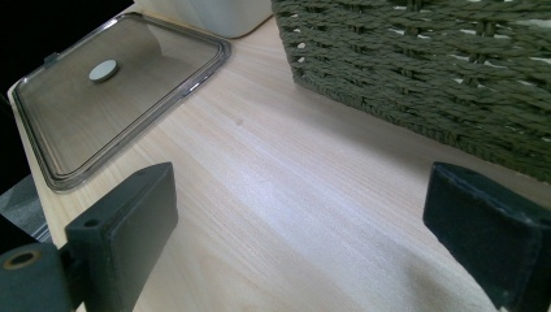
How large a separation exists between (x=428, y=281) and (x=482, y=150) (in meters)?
0.07

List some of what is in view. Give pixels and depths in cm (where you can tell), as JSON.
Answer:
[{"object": "basket wall", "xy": [421, 66], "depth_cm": 12.9}, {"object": "clear lid", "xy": [118, 98]}]

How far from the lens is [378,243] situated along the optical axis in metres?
0.13

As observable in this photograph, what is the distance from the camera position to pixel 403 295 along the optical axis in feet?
0.38

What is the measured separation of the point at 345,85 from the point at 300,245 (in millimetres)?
100

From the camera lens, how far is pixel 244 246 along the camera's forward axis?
0.15 metres

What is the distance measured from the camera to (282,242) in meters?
0.15

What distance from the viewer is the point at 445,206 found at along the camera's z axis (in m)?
0.08

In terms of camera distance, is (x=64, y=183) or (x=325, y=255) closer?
(x=325, y=255)

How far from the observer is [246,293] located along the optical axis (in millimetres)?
136

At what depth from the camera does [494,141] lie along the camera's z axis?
12.7 cm

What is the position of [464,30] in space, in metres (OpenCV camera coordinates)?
(0.072, -0.047, 0.106)

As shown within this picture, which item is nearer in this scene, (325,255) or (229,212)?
(325,255)

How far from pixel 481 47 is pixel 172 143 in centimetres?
19.9

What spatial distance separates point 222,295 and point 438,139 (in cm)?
13.8

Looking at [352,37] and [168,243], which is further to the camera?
[168,243]

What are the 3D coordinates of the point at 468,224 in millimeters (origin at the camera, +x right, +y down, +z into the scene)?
(52, 19, 75)

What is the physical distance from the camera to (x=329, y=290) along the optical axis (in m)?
0.13
